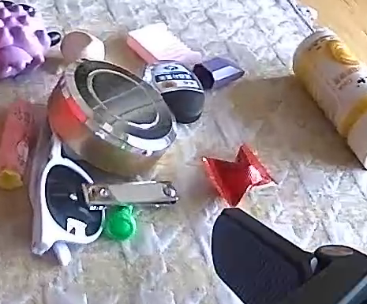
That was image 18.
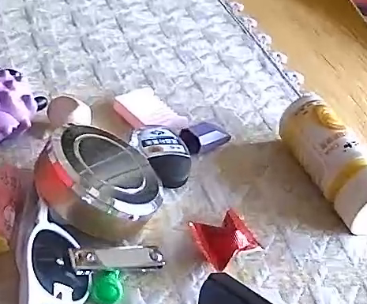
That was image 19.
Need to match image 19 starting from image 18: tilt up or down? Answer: up
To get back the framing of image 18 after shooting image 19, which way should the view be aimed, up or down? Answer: down
